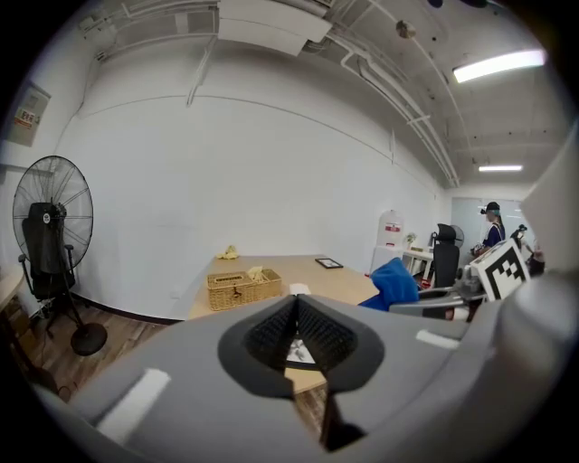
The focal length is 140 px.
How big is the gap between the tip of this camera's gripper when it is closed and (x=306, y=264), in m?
0.949

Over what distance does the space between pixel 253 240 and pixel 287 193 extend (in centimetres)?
50.0

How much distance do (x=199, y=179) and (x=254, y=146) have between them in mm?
521

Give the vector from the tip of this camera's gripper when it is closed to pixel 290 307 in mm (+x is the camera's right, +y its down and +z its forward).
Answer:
(-8, 7, -13)

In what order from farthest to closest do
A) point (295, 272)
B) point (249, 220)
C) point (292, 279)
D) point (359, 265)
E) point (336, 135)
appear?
1. point (359, 265)
2. point (336, 135)
3. point (249, 220)
4. point (295, 272)
5. point (292, 279)

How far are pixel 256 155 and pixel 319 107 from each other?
37.78 inches

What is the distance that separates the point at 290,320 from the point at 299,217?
1.147 meters

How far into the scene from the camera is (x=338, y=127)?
4.173 ft

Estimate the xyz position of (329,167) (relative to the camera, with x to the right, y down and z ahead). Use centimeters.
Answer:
(39.8, -64.2, 127.8)

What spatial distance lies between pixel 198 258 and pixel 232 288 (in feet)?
2.426

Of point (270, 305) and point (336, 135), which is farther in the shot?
point (336, 135)

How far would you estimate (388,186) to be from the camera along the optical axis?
5.435 ft

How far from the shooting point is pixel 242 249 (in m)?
1.074

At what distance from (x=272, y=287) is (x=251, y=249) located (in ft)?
2.029

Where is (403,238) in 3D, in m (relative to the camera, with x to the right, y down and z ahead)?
(1.922, 0.127, 1.912)

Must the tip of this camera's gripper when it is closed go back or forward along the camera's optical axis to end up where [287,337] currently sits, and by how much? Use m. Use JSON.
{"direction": "back", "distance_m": 0.024}

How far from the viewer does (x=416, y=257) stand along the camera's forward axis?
1.672 m

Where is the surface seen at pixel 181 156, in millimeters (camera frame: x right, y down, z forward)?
(-853, -579, 814)

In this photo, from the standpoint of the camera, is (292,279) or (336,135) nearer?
(292,279)

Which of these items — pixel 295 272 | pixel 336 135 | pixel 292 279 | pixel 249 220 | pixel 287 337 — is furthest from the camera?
pixel 336 135

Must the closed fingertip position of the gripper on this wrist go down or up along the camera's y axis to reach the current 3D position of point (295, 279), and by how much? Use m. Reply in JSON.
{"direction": "down", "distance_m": 0.226}

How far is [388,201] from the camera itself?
168.1 cm

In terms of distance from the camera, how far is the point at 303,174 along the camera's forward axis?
1186 mm

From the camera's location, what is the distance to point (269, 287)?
531mm

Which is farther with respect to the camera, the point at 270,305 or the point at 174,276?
the point at 174,276

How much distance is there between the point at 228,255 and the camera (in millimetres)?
957

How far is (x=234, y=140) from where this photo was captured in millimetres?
945
